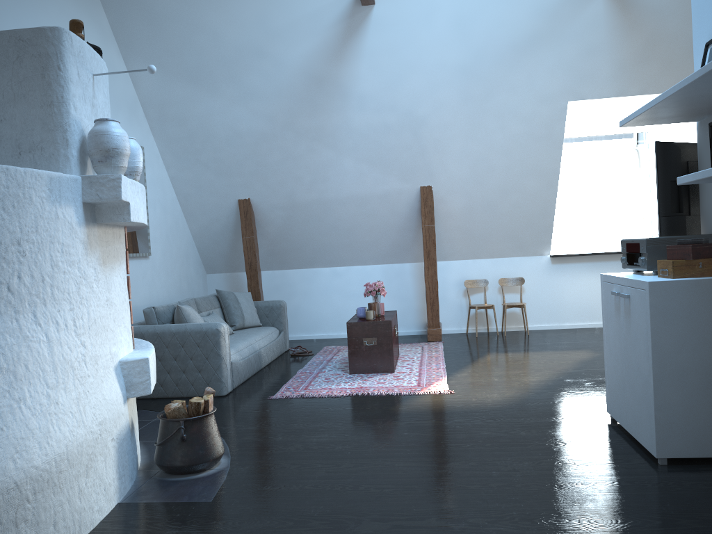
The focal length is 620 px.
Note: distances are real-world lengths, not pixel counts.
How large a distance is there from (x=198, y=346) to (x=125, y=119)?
8.96 feet

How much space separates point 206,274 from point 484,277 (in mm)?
3746

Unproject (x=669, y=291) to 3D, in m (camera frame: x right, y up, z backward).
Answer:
(1.54, -0.12, -3.03)

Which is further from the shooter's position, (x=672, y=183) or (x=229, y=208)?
(x=229, y=208)

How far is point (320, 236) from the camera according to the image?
7.89 m

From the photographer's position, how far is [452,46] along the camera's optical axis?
613 cm

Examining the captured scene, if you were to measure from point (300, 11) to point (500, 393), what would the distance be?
13.2ft

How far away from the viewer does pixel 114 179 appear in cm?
298

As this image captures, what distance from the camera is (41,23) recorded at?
5048mm

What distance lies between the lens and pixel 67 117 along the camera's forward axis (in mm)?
2961

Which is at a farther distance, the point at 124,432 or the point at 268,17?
the point at 268,17

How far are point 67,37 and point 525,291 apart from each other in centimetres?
629

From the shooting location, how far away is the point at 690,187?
3.87 metres

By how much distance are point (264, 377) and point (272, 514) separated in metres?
3.17

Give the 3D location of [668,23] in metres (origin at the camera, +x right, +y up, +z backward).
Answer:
(2.97, 2.32, -5.87)

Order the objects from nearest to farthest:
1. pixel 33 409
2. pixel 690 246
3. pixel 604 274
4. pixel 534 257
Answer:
pixel 33 409
pixel 690 246
pixel 604 274
pixel 534 257

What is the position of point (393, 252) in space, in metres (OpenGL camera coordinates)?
(0.48, 0.19, -8.01)

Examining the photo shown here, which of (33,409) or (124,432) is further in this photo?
(124,432)

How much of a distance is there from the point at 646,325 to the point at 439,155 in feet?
13.8

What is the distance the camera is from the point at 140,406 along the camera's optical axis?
498cm

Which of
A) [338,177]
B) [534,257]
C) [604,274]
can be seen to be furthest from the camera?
[534,257]

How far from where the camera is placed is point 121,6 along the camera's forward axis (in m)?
6.03

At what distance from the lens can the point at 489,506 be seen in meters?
2.71
